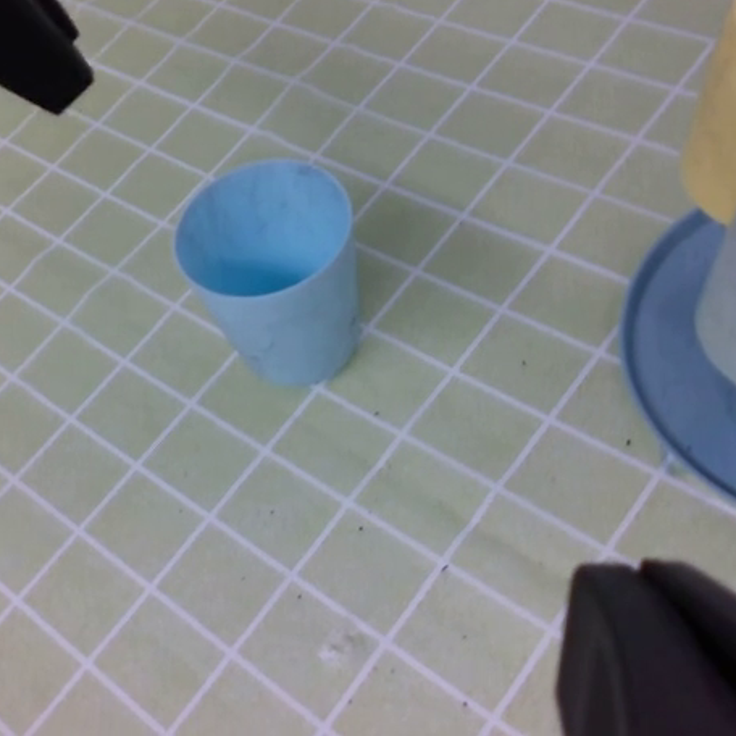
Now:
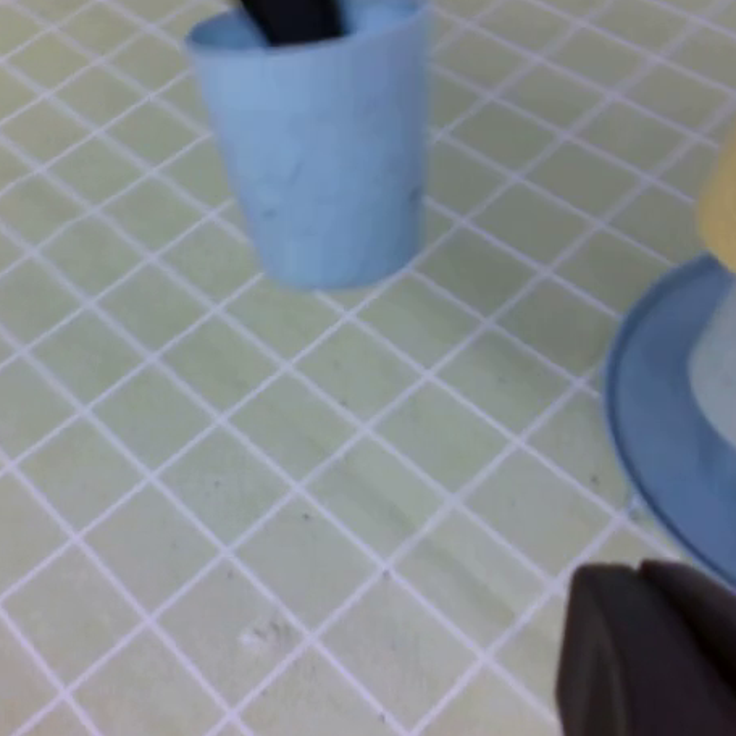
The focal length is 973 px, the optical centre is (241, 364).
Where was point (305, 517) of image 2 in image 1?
[360, 529]
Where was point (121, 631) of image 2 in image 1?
[208, 668]
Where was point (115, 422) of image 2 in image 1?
[167, 471]
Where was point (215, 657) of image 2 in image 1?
[299, 678]
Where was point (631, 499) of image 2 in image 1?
[667, 456]
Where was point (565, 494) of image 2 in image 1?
[604, 463]
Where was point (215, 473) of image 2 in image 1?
[268, 503]
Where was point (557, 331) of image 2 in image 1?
[569, 306]
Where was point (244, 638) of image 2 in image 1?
[323, 654]
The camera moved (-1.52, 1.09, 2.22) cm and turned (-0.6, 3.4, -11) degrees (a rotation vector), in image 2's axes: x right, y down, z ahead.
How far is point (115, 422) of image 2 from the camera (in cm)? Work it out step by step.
Match in image 1: (167, 471)
Lens distortion: small
Corrected for the turn = (167, 471) rotated by (0.6, -3.4, 11) degrees = (91, 440)
Parallax in x = 91 − 115 = -24 px
Pixels from centre = 91 − 241 = -150 px
Depth = (focal length × move right − pixels from centre × move ahead) ÷ parallax = (973 × (-1.52) − (-150) × 2.22) ÷ (-24) = (-1478.96 − (-333)) ÷ (-24) = -1145.96 ÷ (-24) = 47.7 cm
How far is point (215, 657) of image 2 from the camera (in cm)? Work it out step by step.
Match in image 1: (299, 678)
Lens distortion: small
Corrected for the turn = (299, 678) rotated by (0.6, -3.4, 11) degrees = (182, 667)
Parallax in x = 182 − 215 = -33 px
Pixels from centre = 182 − 241 = -59 px
Depth = (focal length × move right − pixels from centre × move ahead) ÷ parallax = (973 × (-1.52) − (-59) × 2.22) ÷ (-33) = (-1478.96 − (-130.98)) ÷ (-33) = -1347.98 ÷ (-33) = 40.8 cm
